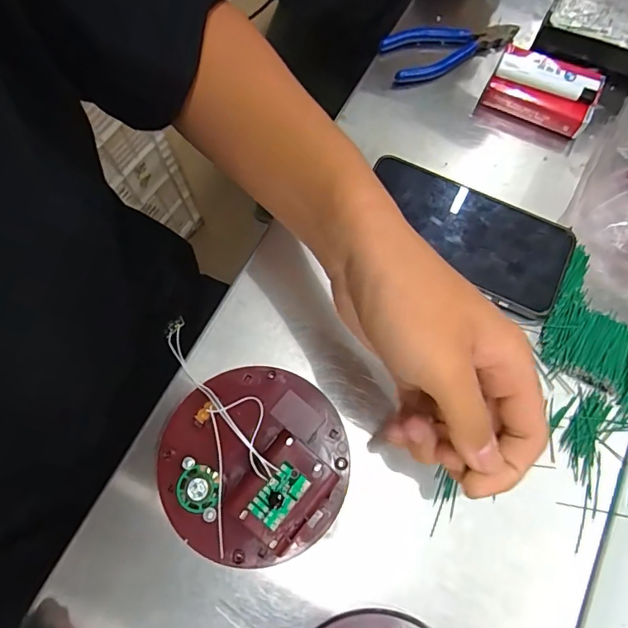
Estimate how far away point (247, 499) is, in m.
0.28
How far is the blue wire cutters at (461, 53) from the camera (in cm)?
42.0
